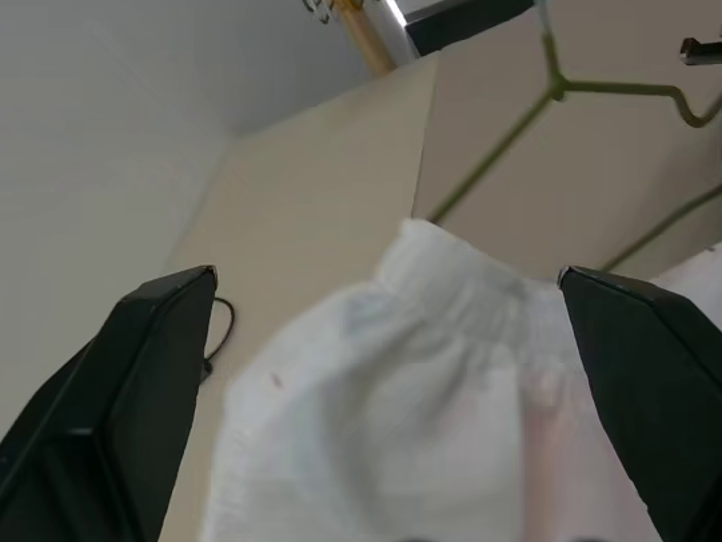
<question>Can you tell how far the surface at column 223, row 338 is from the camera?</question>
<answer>That's 57 cm.</answer>
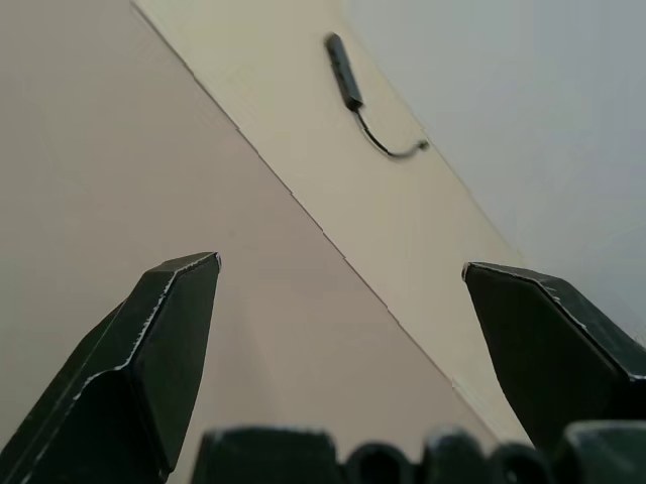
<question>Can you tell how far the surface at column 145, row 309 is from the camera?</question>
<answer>That's 7 cm.</answer>
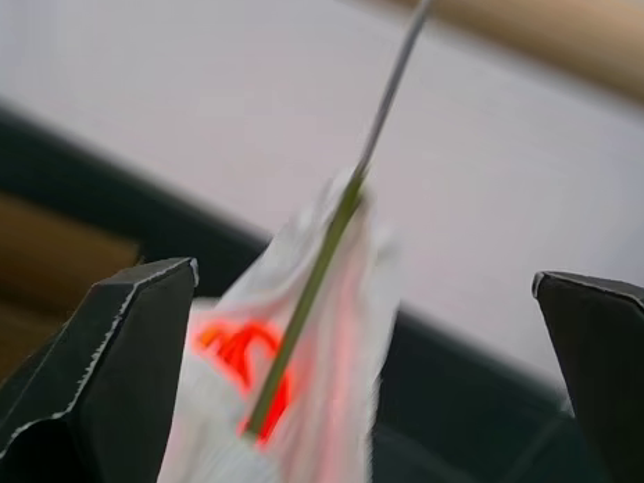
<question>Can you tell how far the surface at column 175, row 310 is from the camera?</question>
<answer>That's 10 cm.</answer>
